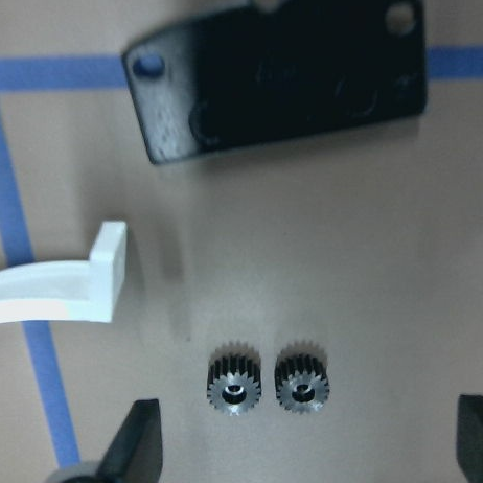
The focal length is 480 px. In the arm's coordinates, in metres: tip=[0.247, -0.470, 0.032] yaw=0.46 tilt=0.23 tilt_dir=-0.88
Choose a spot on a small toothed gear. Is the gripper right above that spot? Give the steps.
Small toothed gear: pixel (301, 381)
Spot straight below the gripper: (294, 347)
Gap right in the picture ≈ 0.001 m
Gap up in the picture ≈ -0.011 m
Picture right, in the arm's axes = (cos(yaw), sin(yaw)) = (cos(0.46), sin(0.46)) = (0.896, 0.444)
Picture up, in the arm's axes = (-sin(yaw), cos(yaw)) = (-0.444, 0.896)
Move = gap right * picture right + gap up * picture up = 0.001 * (0.896, 0.444) + (-0.011) * (-0.444, 0.896) = (0.006, -0.009) m
Target = tip + move = (0.247, -0.470) + (0.006, -0.009) = (0.253, -0.479) m
Length of the move = sqrt(0.006^2 + (-0.009)^2) = 0.011 m
Lined up (within 0.02 m)? 0.011 < 0.02, so yes
